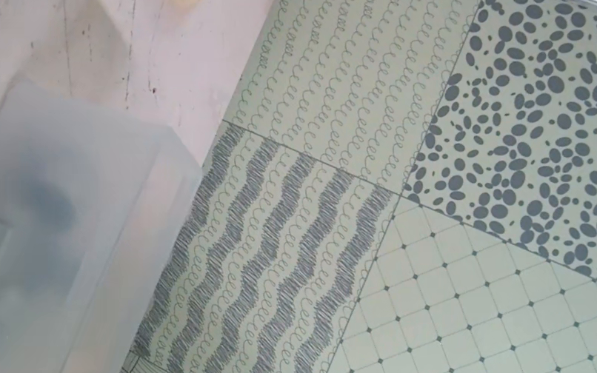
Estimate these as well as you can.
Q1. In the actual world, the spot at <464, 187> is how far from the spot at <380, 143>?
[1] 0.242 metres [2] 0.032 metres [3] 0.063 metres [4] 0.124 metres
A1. 4

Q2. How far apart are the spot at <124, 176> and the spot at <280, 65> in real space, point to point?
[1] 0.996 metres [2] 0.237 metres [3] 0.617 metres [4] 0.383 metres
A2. 3

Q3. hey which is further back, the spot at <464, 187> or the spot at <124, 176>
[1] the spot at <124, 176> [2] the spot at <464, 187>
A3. 2

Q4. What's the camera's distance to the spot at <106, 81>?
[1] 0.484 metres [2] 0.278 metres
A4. 2

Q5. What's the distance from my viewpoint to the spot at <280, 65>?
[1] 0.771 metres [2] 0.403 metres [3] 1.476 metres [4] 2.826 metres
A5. 1

